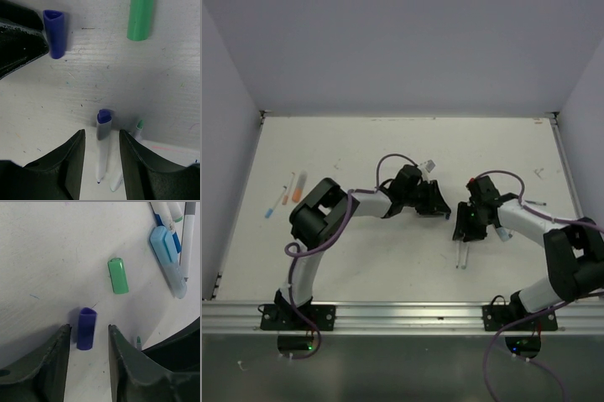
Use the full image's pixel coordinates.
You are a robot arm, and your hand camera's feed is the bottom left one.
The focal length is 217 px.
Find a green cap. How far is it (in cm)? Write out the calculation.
Location: (118, 275)
Edges: (114, 258), (121, 293)
Size in the image = sqrt((121 - 114)^2 + (293 - 258)^2) = 36 px
True size: about 3.2 cm
Distance = focal length * true size / size in the image = 217 * 3.2 / 36 = 19.3 cm
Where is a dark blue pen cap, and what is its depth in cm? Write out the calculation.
Location: (86, 328)
Edges: (83, 349), (89, 308)
Size in the image = sqrt((89 - 83)^2 + (349 - 308)^2) = 41 px
True size: about 3.2 cm
Distance = focal length * true size / size in the image = 217 * 3.2 / 41 = 16.9 cm
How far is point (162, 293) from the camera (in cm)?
27.4
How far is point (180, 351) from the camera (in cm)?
19.6
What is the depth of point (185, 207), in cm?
29.3
